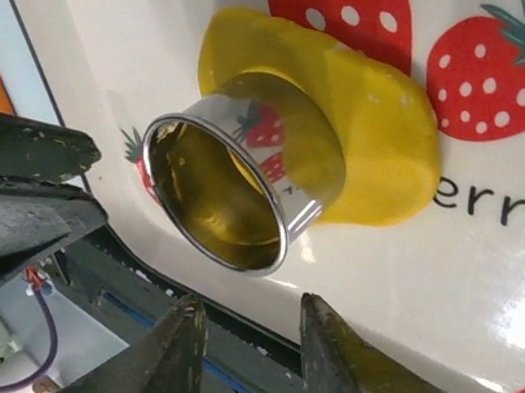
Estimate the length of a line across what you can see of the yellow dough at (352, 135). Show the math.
Actual span: about 8.6 cm
Edge pixels: (234, 7), (420, 208)
Span in pixels = sqrt((420 - 234)^2 + (208 - 7)^2) = 274 px
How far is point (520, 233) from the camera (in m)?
0.159
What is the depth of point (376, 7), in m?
0.146
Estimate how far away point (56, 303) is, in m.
0.558
